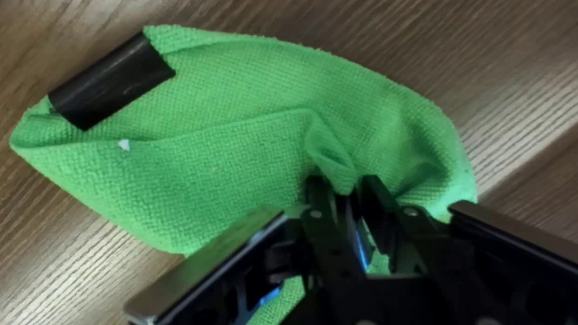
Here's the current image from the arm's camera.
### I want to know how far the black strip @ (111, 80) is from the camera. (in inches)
Approx. 5.9 in

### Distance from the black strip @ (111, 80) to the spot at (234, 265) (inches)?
Approx. 4.0 in

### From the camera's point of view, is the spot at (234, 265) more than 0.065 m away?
Yes

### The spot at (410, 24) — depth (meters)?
Approx. 0.166 m

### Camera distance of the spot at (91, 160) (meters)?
Approx. 0.148 m

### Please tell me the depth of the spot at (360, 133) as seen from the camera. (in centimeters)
Approx. 16.6 cm

